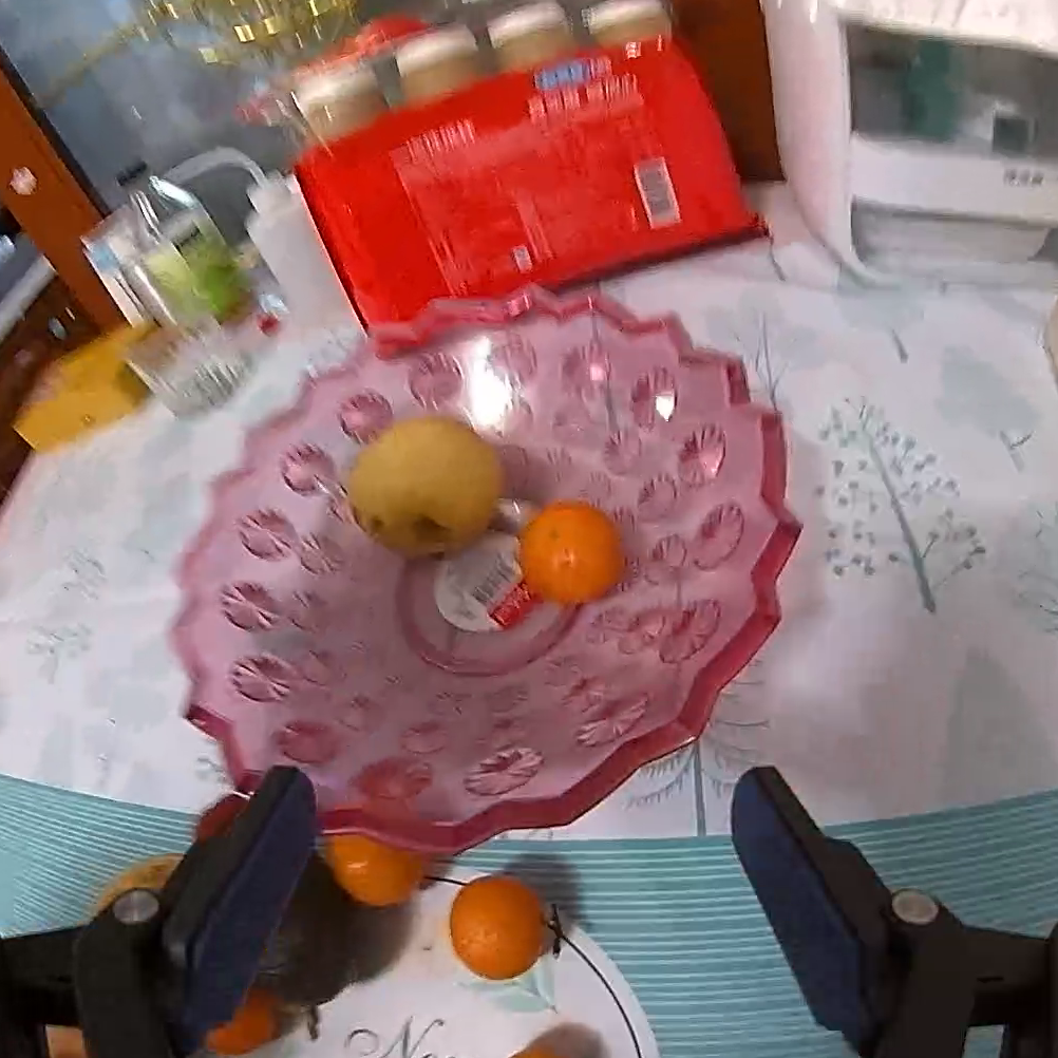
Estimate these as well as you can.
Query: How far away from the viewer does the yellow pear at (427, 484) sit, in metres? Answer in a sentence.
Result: The depth of the yellow pear at (427, 484) is 0.277 metres.
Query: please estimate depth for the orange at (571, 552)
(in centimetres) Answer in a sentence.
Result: The distance between the lens and the orange at (571, 552) is 26.7 centimetres.
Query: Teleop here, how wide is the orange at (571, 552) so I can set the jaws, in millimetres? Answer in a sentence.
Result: The orange at (571, 552) is approximately 45 millimetres in width.
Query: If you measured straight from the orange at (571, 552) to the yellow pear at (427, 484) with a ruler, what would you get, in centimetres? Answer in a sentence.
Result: The actual distance between the orange at (571, 552) and the yellow pear at (427, 484) is close to 7.0 centimetres.
